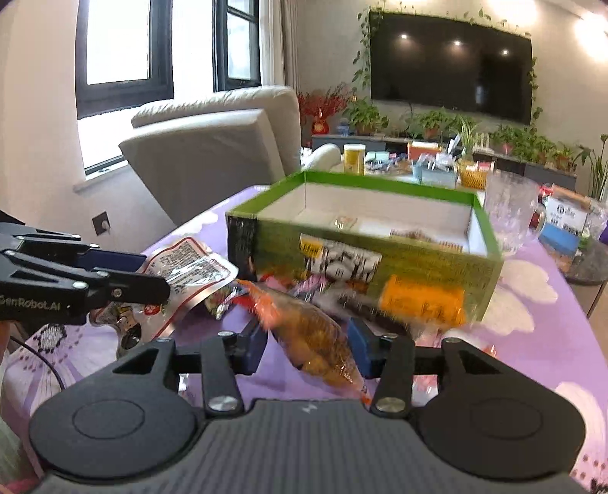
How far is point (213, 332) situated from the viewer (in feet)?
0.742

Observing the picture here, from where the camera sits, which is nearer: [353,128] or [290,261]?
[290,261]

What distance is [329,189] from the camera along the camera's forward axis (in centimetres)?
44.6

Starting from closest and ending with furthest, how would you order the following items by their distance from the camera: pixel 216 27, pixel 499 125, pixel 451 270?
pixel 451 270
pixel 216 27
pixel 499 125

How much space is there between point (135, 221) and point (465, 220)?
4.499 feet

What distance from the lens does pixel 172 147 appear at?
2.404 feet

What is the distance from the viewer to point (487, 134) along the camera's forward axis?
2021 mm

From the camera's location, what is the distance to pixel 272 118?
28.17 inches

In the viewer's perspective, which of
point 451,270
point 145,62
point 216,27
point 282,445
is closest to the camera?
point 282,445

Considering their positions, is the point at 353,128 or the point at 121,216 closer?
the point at 121,216

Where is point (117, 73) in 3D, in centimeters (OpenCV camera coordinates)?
(-93.7, -87.9, 99.4)

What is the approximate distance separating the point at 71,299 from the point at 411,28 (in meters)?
2.824

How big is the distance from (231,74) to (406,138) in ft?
5.197

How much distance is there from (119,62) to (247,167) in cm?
108.9

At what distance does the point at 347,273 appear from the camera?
224mm

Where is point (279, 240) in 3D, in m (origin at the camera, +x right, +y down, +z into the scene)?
(-0.024, -0.007, 0.272)

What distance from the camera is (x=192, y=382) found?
0.174 m

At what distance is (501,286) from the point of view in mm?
261

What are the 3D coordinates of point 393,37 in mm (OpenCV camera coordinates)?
(783, -1869, 1929)

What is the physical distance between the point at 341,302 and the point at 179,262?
0.377 ft

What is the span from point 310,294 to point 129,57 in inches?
62.86

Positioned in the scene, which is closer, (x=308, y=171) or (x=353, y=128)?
(x=308, y=171)

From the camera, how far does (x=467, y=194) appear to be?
0.355m
